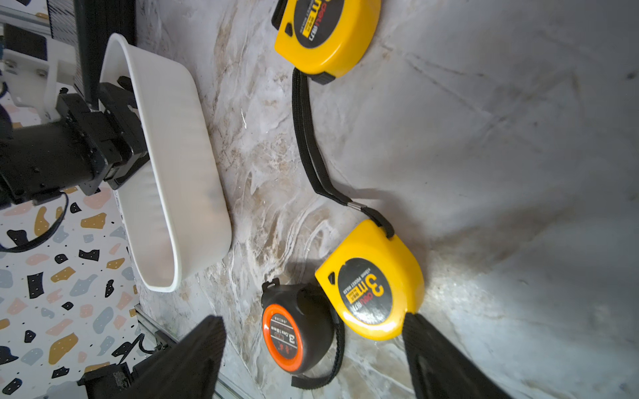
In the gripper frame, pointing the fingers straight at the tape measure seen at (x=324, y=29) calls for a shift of 0.4 cm to the right and 10.9 cm up.
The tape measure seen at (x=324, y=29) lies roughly 13.4 cm from the fingertips.
